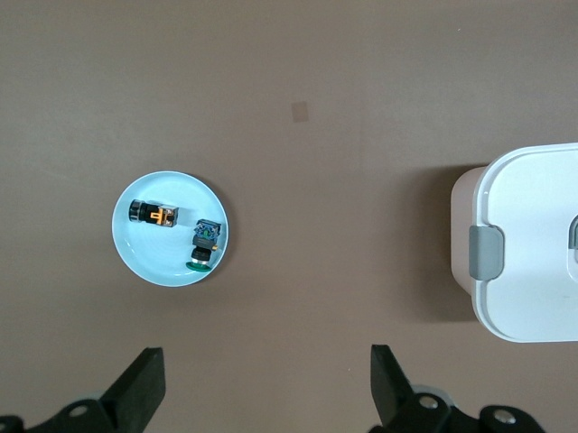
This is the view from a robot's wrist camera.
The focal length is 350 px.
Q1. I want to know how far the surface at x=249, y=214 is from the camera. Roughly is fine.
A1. It's roughly 0.56 meters from the lens.

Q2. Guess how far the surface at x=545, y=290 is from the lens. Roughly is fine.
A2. That's 0.41 meters.

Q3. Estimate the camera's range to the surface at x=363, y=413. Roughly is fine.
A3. Close to 0.60 meters.

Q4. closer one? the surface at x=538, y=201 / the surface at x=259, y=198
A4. It's the surface at x=538, y=201.

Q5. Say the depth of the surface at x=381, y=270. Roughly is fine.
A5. Roughly 0.57 meters from the viewpoint.

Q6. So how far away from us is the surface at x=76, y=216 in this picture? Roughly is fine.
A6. Approximately 0.57 meters.

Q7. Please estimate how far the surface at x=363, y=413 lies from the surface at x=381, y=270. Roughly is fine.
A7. Somewhere around 0.26 meters.

